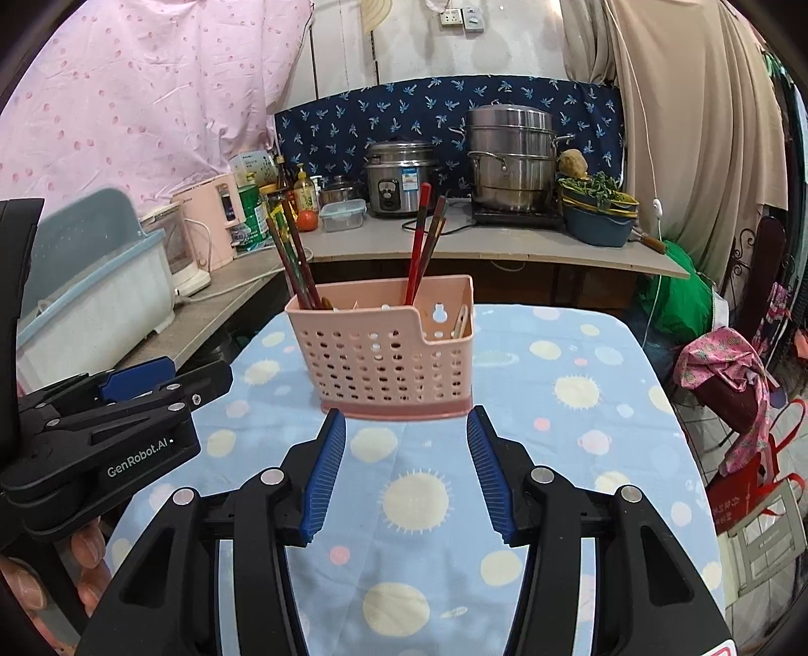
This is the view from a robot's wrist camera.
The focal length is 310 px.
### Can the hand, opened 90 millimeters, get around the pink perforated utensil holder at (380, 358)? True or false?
False

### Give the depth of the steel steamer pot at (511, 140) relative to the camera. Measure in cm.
About 69.3 centimeters

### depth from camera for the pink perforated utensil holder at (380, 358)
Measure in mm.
About 314 millimeters

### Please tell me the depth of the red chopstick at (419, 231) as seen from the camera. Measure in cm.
About 26.5 centimeters

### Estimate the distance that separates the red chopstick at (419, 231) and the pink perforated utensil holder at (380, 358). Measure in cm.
About 13.0 centimeters

